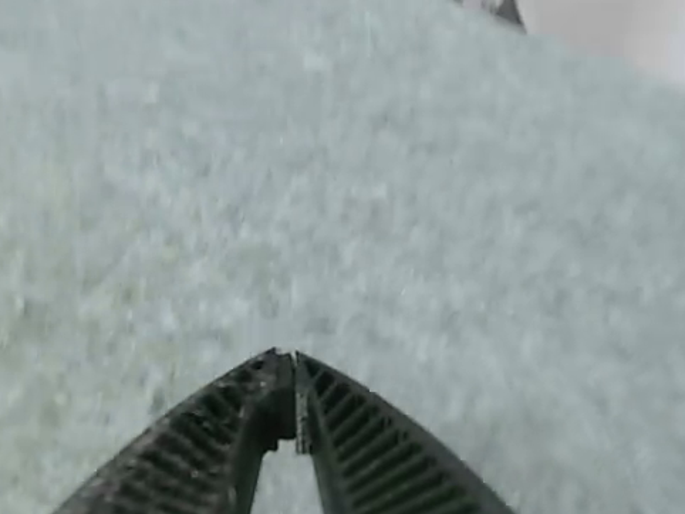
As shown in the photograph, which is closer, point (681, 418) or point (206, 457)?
point (206, 457)

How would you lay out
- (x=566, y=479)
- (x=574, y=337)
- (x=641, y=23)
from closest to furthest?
(x=566, y=479) < (x=574, y=337) < (x=641, y=23)

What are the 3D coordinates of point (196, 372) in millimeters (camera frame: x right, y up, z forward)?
(-51, -41, 227)

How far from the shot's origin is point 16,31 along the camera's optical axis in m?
0.314

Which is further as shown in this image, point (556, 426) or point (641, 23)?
point (641, 23)

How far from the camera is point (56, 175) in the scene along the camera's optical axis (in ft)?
0.878

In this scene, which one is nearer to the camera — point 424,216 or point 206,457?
point 206,457

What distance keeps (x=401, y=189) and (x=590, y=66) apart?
178 millimetres

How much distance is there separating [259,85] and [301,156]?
0.051 meters

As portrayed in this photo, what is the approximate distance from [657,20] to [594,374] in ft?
2.454

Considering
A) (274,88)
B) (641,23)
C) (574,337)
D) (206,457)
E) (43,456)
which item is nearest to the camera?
(206,457)

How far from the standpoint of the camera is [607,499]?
234mm

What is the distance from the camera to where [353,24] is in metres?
0.372

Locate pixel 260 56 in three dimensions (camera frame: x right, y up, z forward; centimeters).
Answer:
(-4.3, 10.5, 33.9)

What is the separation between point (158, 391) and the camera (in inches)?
8.68

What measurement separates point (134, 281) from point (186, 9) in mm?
178

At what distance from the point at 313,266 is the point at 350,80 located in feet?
0.410

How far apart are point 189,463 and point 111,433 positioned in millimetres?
126

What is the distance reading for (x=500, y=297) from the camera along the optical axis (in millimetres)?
278

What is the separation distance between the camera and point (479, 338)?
0.263 meters

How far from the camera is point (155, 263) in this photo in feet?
0.822

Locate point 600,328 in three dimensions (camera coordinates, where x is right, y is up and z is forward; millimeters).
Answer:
(112, -31, 280)

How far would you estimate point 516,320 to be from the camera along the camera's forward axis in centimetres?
27.3
